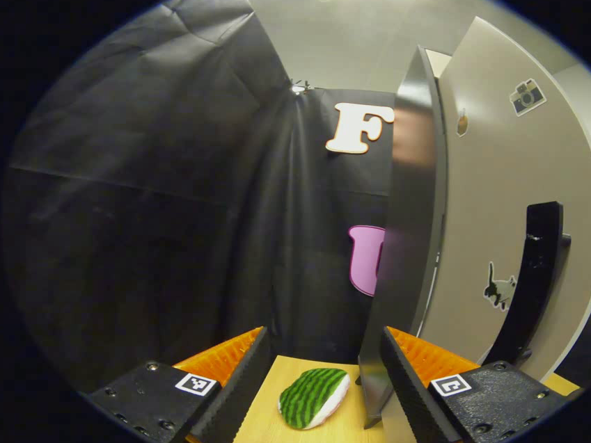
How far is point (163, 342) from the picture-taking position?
0.331 meters

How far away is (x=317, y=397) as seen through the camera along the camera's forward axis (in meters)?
0.342

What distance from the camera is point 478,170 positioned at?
0.591 feet

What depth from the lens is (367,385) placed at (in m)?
0.369

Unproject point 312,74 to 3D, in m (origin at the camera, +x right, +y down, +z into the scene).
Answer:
(0.053, -0.836, 0.873)

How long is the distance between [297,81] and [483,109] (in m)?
1.051

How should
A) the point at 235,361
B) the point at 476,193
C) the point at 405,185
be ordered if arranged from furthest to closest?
1. the point at 405,185
2. the point at 476,193
3. the point at 235,361

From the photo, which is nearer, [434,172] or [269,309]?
[434,172]

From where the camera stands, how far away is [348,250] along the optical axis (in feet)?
2.721

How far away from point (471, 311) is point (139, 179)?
1.576ft

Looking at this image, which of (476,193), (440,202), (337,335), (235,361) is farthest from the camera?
(337,335)

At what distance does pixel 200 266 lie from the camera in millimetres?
486

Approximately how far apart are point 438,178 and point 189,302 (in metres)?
0.560

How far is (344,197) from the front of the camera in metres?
0.842

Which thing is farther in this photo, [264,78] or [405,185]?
[264,78]

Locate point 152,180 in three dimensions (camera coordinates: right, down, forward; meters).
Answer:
(-0.243, -0.079, 0.310)

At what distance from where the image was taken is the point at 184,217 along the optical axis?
41.4 centimetres

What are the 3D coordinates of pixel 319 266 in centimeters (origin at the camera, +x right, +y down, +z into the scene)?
(9.4, 20.2, 85.4)

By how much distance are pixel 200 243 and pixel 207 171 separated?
185mm

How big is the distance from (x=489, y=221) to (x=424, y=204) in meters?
0.147

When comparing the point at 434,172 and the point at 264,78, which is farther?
the point at 264,78

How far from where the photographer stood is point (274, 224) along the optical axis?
85.9 cm

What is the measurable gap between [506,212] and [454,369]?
16.3 cm
